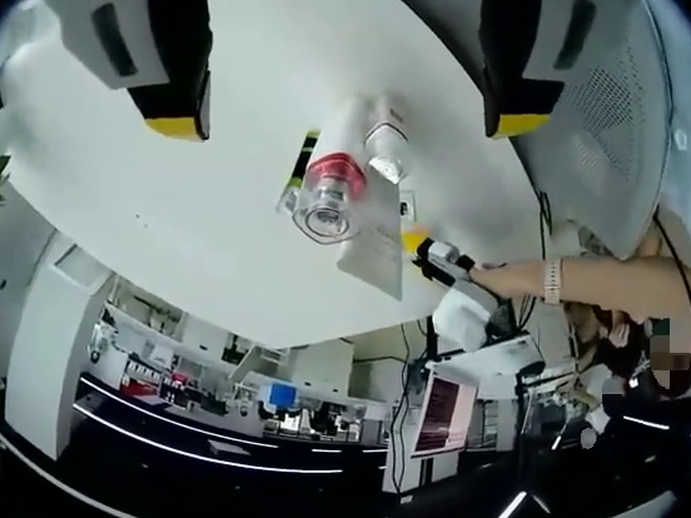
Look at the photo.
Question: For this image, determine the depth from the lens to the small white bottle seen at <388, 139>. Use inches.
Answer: ~7.1 inches

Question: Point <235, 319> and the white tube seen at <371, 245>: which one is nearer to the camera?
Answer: the white tube seen at <371, 245>

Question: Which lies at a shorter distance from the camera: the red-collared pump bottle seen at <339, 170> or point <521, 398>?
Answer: the red-collared pump bottle seen at <339, 170>

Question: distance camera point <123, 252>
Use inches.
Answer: ~23.7 inches

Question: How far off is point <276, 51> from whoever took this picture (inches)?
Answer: ~7.8 inches

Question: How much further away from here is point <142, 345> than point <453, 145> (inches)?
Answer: ~71.3 inches

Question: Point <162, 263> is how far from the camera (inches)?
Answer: ~24.0 inches

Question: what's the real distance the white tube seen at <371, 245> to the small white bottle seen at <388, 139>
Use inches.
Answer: ~3.2 inches

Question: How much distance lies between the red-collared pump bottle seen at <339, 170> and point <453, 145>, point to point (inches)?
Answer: ~7.0 inches

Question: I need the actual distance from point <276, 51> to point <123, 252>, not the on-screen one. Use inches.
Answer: ~30.0 inches

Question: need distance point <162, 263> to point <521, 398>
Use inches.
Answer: ~69.5 inches

